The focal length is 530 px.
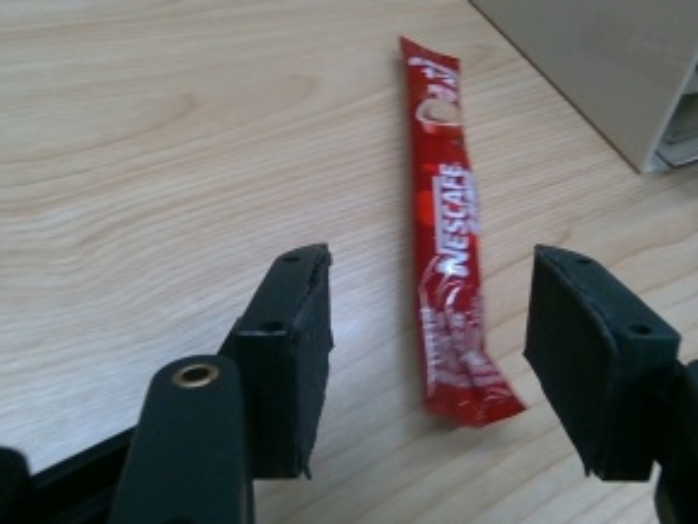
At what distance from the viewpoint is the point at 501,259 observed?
0.159m

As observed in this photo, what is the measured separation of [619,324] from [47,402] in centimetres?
11.4

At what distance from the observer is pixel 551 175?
0.184m

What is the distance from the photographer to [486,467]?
0.123 metres

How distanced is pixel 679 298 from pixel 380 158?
0.350 ft

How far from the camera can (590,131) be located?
202 mm

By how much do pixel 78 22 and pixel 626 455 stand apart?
0.207m

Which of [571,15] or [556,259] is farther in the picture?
[571,15]

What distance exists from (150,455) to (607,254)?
15.5cm

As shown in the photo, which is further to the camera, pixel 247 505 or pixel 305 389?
pixel 305 389

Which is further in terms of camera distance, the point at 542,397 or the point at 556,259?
the point at 542,397

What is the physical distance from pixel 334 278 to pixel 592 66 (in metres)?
0.136

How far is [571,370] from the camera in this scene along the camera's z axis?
3.15 inches

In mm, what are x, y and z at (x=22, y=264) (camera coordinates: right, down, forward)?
(-80, 1, 133)

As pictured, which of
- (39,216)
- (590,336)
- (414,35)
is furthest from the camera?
(414,35)

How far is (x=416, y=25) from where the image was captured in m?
0.223

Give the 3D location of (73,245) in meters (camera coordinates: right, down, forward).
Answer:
(-0.070, -0.004, 0.138)

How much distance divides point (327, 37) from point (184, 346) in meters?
0.138

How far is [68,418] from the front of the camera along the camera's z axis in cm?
11.5

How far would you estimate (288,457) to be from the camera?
7.6 cm

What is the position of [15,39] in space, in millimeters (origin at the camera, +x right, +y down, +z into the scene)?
(-109, -73, 176)

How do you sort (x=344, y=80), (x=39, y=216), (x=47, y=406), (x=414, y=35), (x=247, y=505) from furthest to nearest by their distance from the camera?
1. (x=414, y=35)
2. (x=344, y=80)
3. (x=39, y=216)
4. (x=47, y=406)
5. (x=247, y=505)

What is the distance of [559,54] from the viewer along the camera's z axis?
20.8cm
